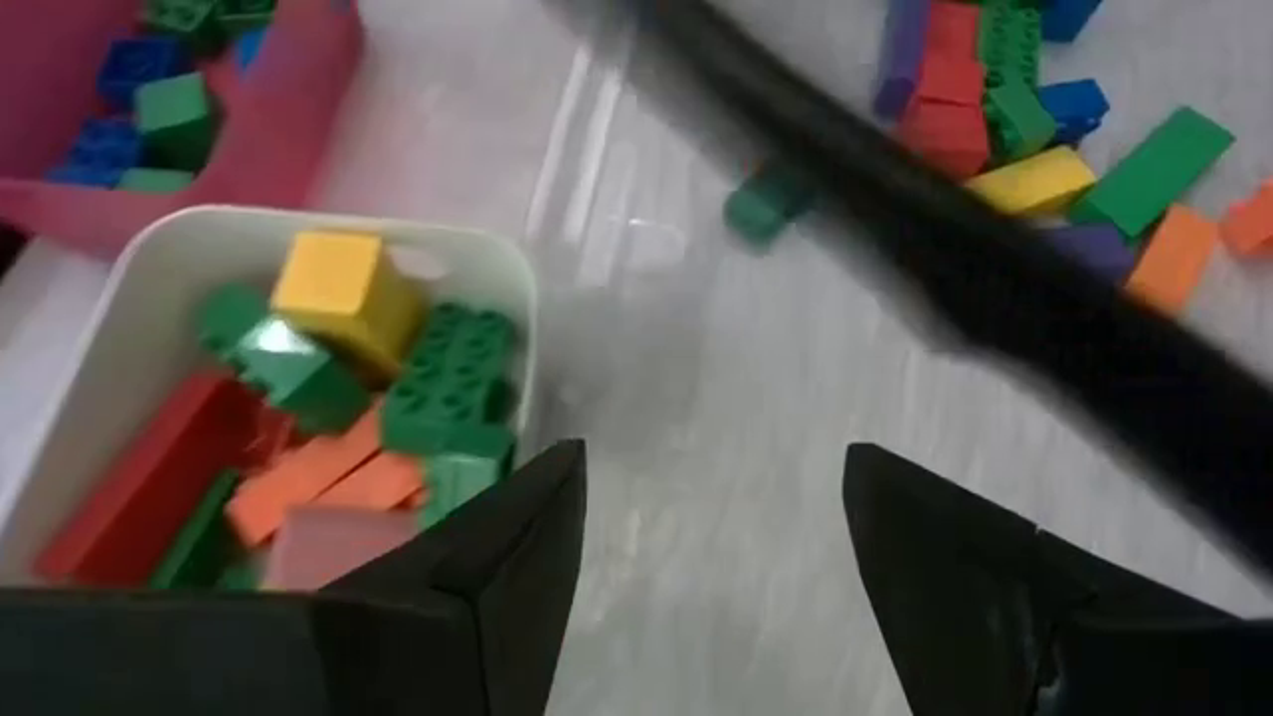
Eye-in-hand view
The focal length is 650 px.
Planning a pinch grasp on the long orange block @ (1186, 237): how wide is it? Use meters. I'd say 0.025 meters.
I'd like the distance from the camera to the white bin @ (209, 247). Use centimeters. It's 22.9 centimeters away.
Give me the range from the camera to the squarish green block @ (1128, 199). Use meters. Around 0.302 meters.
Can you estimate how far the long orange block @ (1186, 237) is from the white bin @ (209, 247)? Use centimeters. It comes to 41.2 centimeters.
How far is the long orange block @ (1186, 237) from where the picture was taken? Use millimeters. The camera is 294 millimeters from the long orange block @ (1186, 237).
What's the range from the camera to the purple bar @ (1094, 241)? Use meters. 0.294 meters.
